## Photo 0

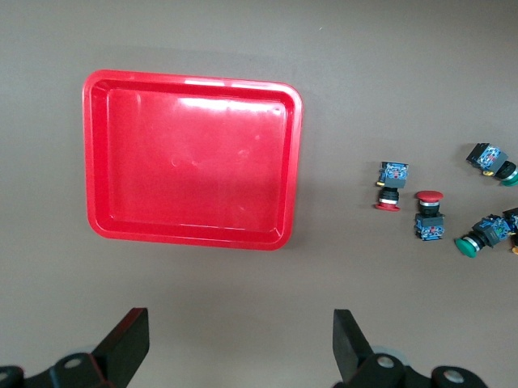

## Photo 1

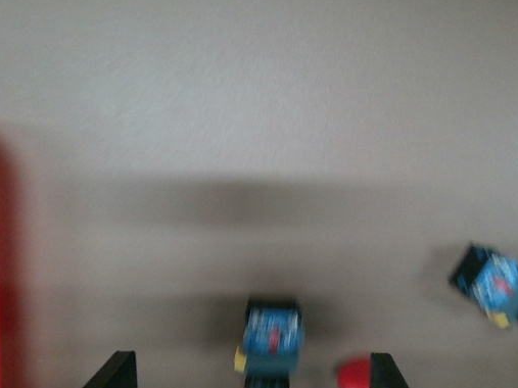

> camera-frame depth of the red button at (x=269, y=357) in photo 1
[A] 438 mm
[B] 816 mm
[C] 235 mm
[C]
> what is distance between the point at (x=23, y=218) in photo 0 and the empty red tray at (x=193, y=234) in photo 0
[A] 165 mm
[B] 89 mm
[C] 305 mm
[C]
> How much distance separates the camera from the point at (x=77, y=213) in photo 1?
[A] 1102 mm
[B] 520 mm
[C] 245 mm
[C]
